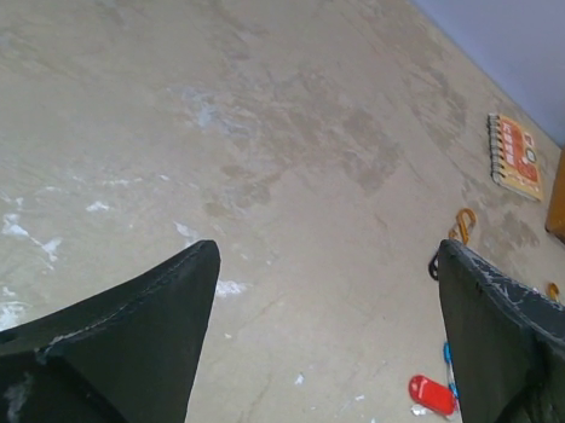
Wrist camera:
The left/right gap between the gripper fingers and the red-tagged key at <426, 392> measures 0.071 metres right.
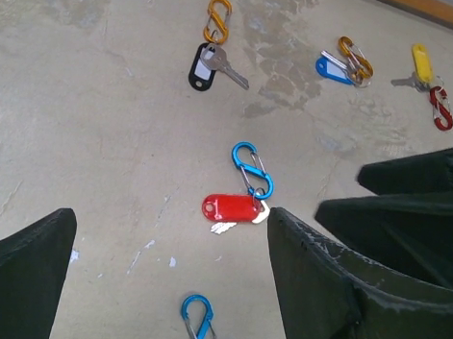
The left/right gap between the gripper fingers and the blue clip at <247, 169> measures 0.056 metres right.
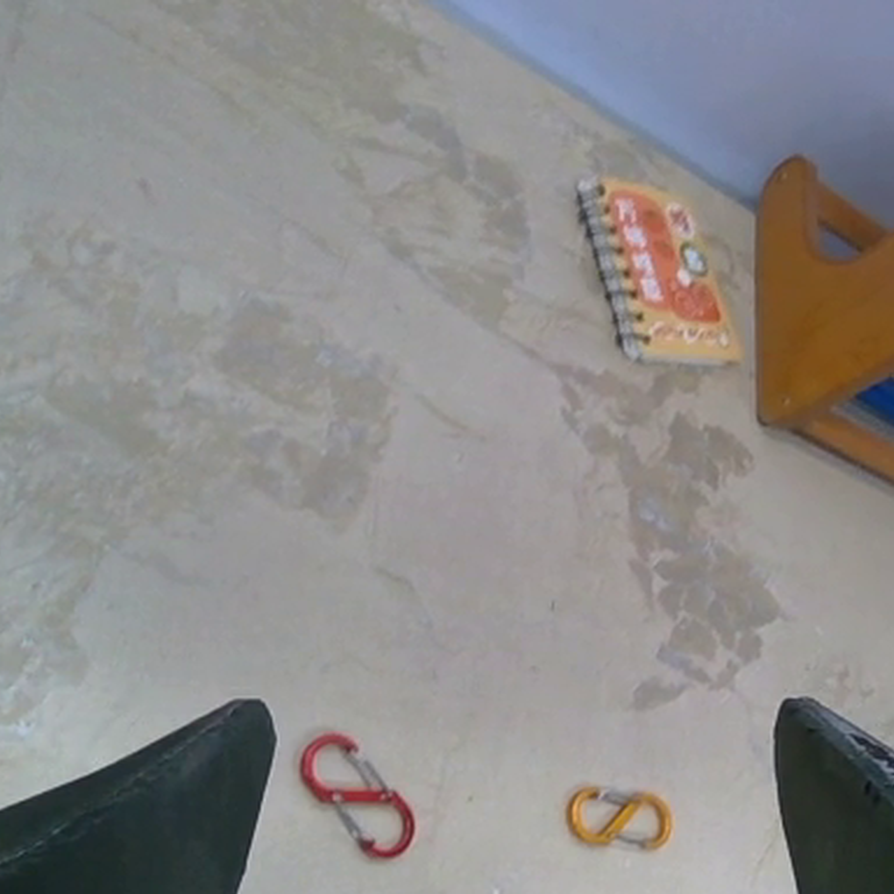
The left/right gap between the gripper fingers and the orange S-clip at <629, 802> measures 0.034 metres right.
